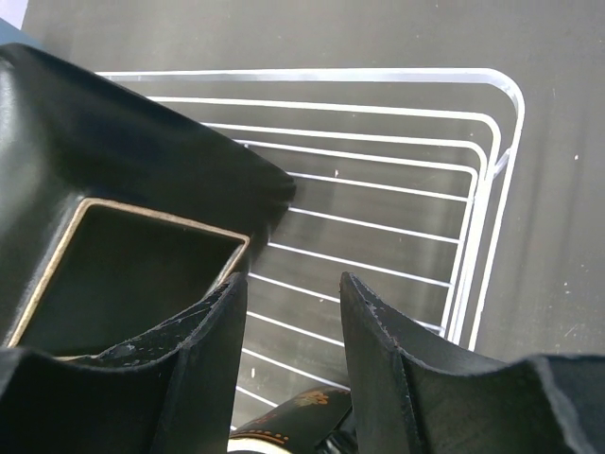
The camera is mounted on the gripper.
Q1. Who is nearer to the camera, the point at (265, 419) or the point at (488, 24)?
A1. the point at (265, 419)

Q2. Which is closer to where the photo was taken from, the point at (346, 116) or the point at (30, 248)?
A2. the point at (30, 248)

Q3. Which one is less deep in the scene, the point at (283, 253) or the point at (588, 107)?
A3. the point at (588, 107)

Q4. Please report the distance between the lens and the point at (504, 54). Report lengths in centimeters. Write numbers in words.
A4. twenty-seven centimetres

Q5. What's the 3D distance the point at (30, 248) to the point at (346, 116) (centimeters)? Write numbers in words.
A5. twenty-five centimetres

